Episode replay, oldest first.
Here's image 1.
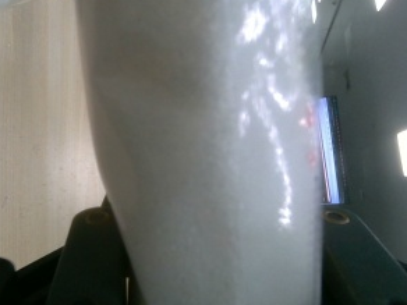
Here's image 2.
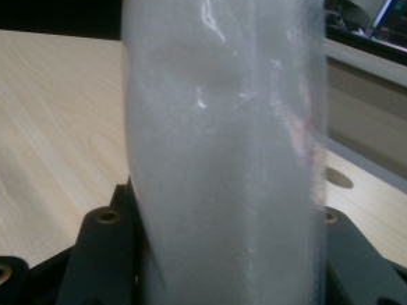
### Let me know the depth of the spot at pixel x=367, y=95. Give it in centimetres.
Somewhere near 113.2 centimeters.

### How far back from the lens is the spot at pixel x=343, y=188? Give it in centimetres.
The spot at pixel x=343, y=188 sits about 39.4 centimeters away.

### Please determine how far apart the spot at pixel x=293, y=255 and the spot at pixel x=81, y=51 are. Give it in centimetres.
Around 56.0 centimeters.

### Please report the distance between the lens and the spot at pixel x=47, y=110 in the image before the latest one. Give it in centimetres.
23.4 centimeters, roughly.

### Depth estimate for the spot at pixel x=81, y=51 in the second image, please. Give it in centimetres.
Somewhere near 52.6 centimeters.

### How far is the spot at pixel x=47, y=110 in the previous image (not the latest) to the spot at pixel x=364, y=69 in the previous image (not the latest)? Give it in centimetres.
approx 300.5 centimeters

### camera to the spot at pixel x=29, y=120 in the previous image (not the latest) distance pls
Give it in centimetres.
About 21.3 centimeters.

